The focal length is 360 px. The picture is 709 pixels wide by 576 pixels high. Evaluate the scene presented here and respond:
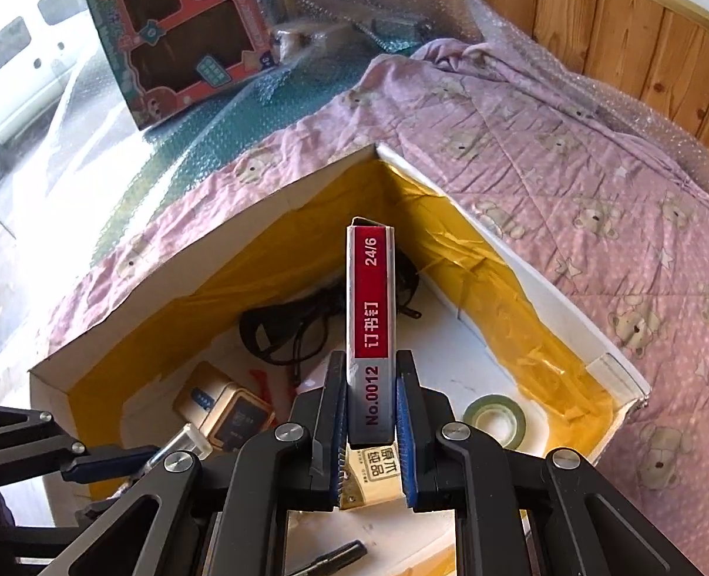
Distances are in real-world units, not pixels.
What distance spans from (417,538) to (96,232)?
52.0 centimetres

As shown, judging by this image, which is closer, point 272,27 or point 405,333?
point 405,333

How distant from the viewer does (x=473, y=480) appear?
64 millimetres

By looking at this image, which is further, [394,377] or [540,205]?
[540,205]

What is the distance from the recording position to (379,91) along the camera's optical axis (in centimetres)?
45.5

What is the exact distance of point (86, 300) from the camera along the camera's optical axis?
0.341m

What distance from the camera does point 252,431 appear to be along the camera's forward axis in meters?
0.232

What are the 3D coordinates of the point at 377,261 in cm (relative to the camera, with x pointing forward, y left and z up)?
(11.4, -0.7, 0.8)

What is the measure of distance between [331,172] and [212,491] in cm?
19.7

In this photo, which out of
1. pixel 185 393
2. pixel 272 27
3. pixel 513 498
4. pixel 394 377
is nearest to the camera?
pixel 513 498

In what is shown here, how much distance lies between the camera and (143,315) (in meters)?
0.214

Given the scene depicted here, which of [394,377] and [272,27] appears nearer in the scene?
[394,377]

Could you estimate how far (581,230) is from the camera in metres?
0.305

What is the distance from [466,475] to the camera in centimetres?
6.7

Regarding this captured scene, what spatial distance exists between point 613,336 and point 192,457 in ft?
1.018

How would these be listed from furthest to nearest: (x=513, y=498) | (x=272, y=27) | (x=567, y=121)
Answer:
1. (x=272, y=27)
2. (x=567, y=121)
3. (x=513, y=498)

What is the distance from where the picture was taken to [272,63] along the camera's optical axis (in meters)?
0.516

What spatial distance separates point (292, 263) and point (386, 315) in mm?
164

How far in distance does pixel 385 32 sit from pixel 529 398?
589 mm

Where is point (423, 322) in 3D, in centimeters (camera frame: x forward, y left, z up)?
(28.3, -5.5, -2.7)

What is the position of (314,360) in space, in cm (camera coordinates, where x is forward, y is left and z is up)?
(27.1, 3.0, -5.5)

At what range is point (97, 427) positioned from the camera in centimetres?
21.8

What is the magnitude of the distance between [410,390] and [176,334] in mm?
210
